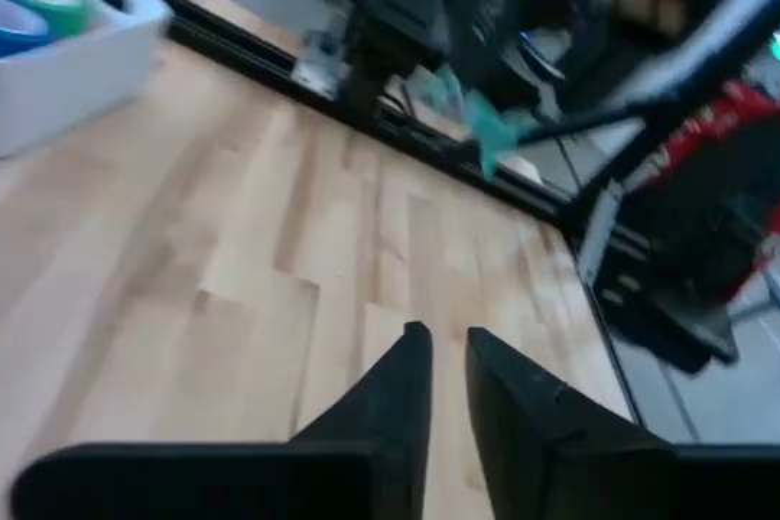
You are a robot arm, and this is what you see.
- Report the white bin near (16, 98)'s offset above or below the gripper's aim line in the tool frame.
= Up: 5.5cm.
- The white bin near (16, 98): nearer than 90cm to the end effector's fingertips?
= Yep.
